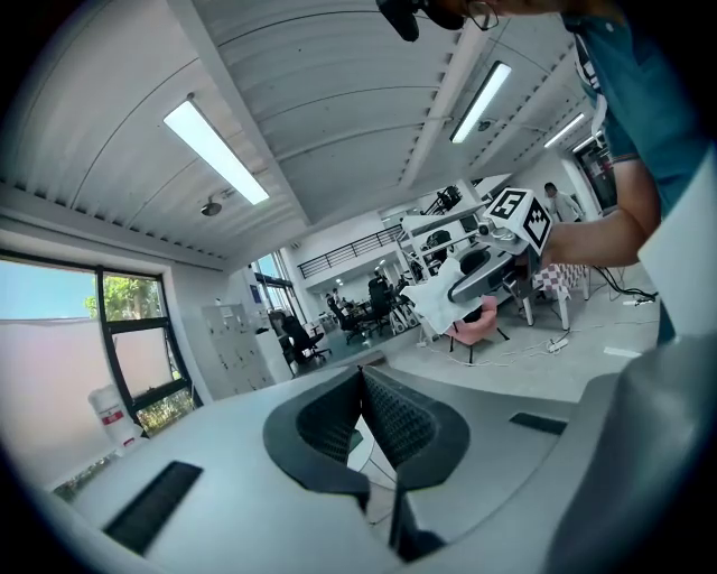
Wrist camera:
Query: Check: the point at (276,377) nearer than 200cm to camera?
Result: no
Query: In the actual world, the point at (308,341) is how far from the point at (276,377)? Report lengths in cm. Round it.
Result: Looks like 146cm.
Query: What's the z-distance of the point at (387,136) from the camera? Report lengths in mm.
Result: Depth: 2092mm.
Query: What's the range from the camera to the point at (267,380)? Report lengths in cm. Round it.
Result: Depth: 261cm.
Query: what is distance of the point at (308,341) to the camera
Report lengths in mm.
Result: Around 4260mm.
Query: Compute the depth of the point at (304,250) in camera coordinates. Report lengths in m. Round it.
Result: The camera is 7.02m from the point at (304,250).
